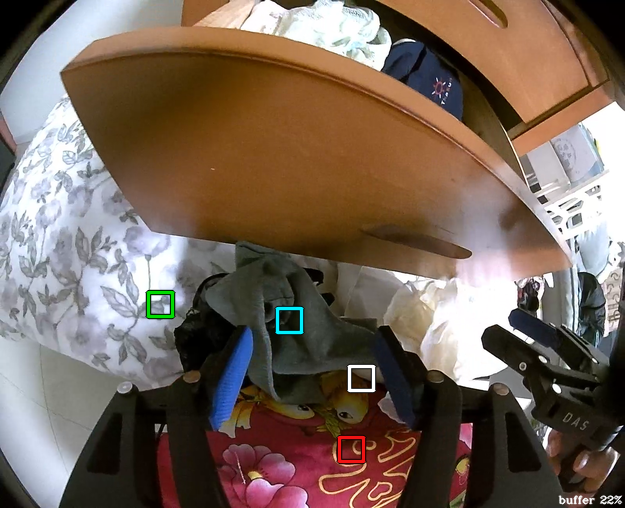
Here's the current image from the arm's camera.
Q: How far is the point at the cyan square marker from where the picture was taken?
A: 18.5 centimeters.
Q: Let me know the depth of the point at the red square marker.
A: 13.7 centimeters.
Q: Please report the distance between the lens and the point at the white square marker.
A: 23.6 centimeters.
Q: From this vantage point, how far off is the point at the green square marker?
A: 24.6 centimeters.
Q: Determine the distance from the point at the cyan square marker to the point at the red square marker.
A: 11.3 centimeters.
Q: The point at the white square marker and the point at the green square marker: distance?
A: 24.7 centimeters.
